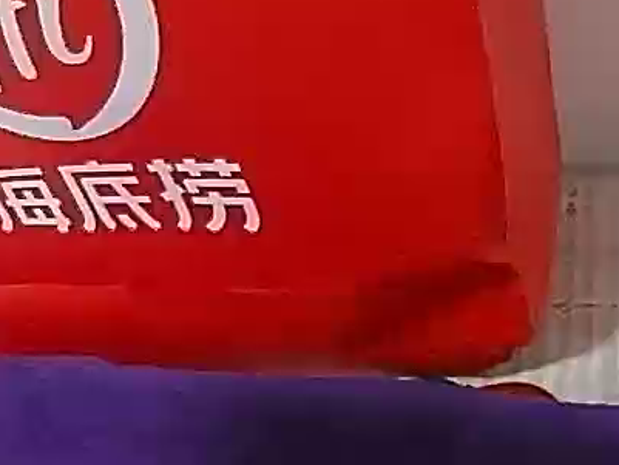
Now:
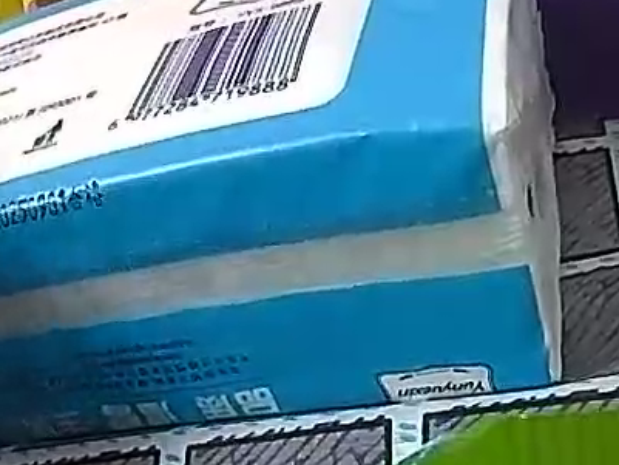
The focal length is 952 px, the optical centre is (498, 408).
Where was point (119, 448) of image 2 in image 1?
out of view
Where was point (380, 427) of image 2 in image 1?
out of view
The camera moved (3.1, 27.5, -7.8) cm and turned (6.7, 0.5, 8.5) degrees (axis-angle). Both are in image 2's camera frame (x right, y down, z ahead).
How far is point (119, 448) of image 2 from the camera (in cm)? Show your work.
In image 1: out of view, so can't triangulate
Depth ≈ 16.5 cm
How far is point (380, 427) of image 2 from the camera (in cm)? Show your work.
In image 1: out of view, so can't triangulate
Depth ≈ 15.6 cm
